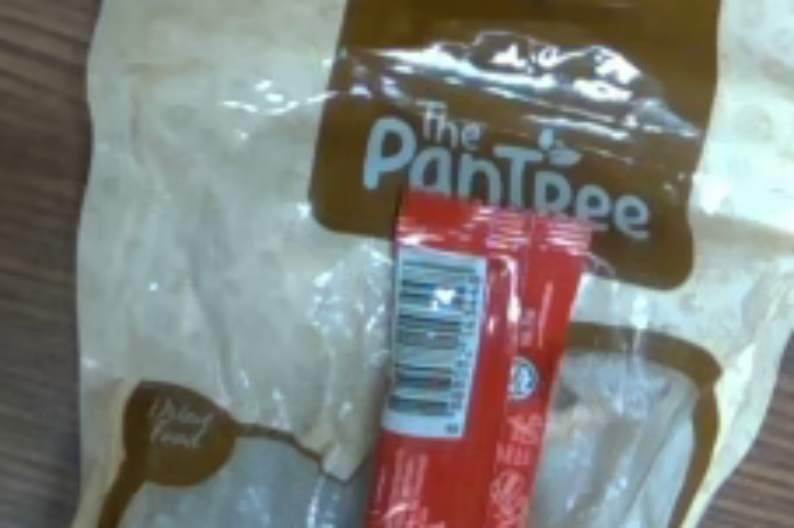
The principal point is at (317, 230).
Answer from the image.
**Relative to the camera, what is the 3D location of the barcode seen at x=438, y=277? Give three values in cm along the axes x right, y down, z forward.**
(2.1, 0.8, 19.6)

